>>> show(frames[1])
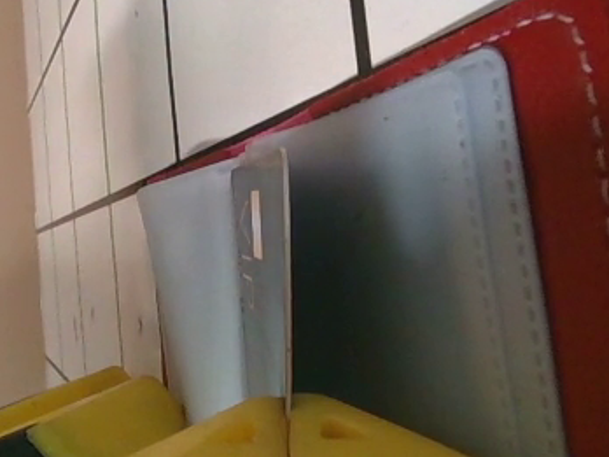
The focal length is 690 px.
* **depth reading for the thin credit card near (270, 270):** 10.5 cm
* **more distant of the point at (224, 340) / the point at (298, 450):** The point at (224, 340)
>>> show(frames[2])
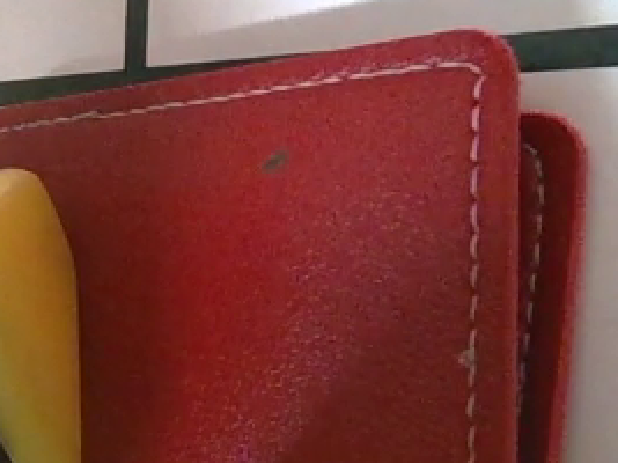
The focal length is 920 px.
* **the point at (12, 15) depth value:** 13.6 cm
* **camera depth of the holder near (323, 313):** 9.2 cm
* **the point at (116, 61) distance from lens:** 12.5 cm
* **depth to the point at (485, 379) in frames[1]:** 7.5 cm
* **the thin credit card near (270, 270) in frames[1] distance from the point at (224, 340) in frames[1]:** 3.4 cm
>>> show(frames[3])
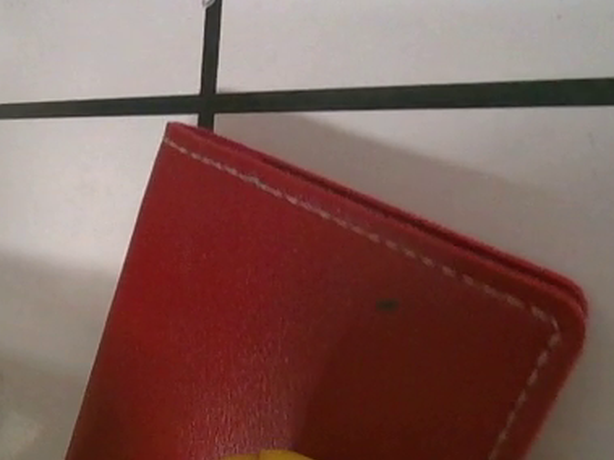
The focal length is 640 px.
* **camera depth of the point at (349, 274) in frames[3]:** 9.2 cm
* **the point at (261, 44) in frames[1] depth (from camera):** 13.7 cm
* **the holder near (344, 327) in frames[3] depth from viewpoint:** 9.2 cm
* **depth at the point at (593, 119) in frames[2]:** 9.4 cm
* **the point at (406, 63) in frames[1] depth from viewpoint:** 8.1 cm
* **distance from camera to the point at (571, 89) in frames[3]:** 9.5 cm
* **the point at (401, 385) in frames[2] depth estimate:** 8.8 cm
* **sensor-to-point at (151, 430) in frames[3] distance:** 11.1 cm
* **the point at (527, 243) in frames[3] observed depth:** 9.7 cm
